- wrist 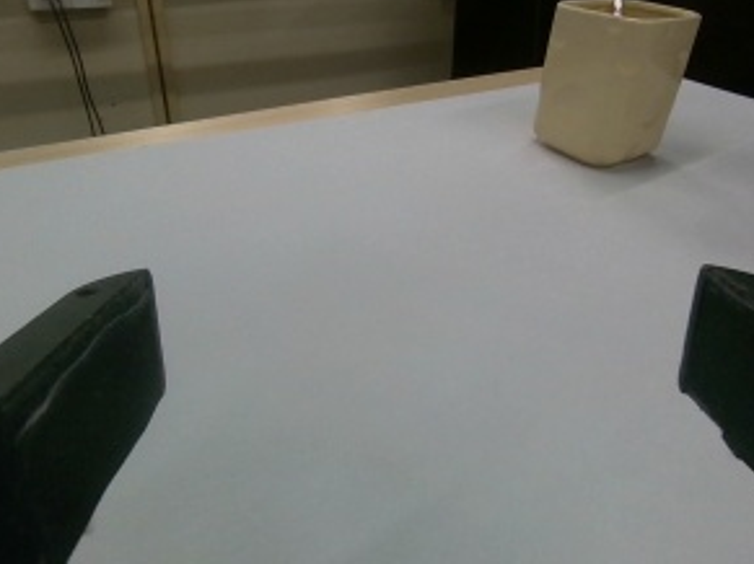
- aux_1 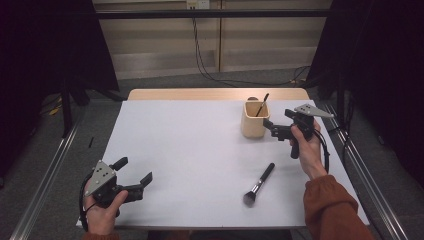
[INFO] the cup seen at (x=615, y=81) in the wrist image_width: 10 centimetres
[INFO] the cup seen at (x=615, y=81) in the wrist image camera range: 39 centimetres
